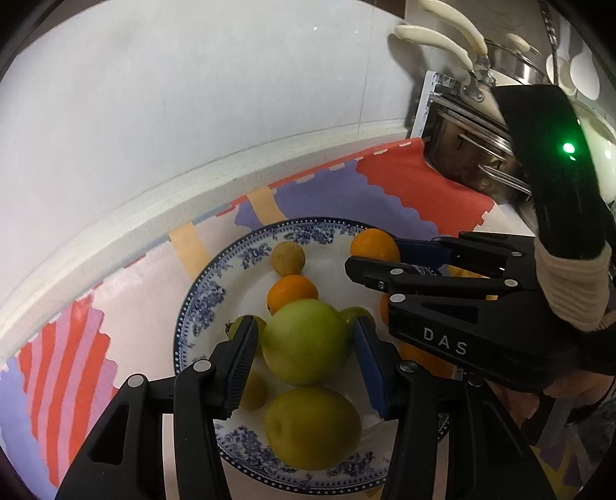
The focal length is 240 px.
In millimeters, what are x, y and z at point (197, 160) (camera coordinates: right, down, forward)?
(-97, -91, 184)

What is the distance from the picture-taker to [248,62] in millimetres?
144

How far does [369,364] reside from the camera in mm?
80

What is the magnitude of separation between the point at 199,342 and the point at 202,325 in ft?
0.041

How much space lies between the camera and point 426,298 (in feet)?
0.285

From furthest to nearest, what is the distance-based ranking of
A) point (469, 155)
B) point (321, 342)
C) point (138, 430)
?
point (469, 155) > point (321, 342) > point (138, 430)

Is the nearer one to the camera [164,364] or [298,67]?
[164,364]

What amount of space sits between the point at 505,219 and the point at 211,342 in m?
0.404

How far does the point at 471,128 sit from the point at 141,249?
0.422 meters

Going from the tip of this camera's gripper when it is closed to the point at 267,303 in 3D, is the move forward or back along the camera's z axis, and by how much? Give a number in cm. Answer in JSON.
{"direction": "forward", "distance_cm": 3.9}

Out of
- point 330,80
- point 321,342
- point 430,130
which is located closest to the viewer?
point 321,342

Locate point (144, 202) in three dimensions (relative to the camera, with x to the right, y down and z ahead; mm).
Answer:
(-142, -52, 169)

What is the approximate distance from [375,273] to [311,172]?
0.560ft

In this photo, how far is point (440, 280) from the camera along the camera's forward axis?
9.4 centimetres

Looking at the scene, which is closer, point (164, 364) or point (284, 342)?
point (284, 342)

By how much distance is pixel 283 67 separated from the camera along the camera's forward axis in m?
0.167

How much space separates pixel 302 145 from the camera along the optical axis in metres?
0.246

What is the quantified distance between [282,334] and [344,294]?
0.081 metres

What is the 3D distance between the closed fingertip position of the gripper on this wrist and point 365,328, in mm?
43

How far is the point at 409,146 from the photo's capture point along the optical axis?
0.318 metres

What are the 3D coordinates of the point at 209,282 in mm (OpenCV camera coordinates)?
(-73, 16, 170)

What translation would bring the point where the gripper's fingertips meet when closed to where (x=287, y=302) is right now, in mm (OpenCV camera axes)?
(-11, -9, 16)

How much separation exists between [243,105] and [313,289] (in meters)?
0.171

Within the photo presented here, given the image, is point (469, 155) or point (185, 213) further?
point (469, 155)

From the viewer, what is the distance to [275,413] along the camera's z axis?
0.095 m

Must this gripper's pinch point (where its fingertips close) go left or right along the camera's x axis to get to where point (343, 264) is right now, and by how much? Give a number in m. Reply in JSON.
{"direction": "right", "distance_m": 0.032}

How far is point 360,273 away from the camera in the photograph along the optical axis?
14.7cm
